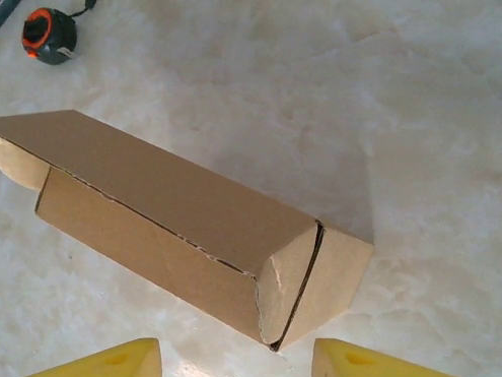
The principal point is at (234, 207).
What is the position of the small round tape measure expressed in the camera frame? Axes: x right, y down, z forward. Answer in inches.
-7.6, -7.0, 16.1

